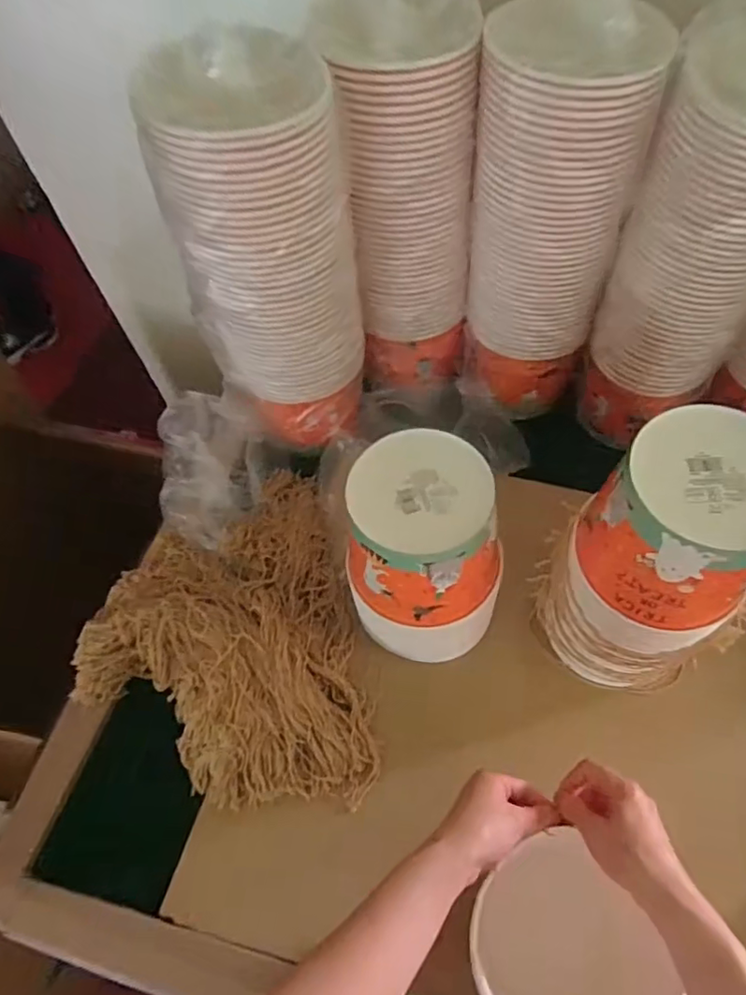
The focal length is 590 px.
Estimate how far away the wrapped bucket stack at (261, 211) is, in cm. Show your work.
Endpoints: (216, 23), (312, 449)
Actual size ≈ 46.5 cm
Size in pixels = √((312 - 216)² + (449 - 23)²) = 437 px
Distance = focal length × actual size / size in pixels = 590 × 46.5 / 437 = 62.8 cm
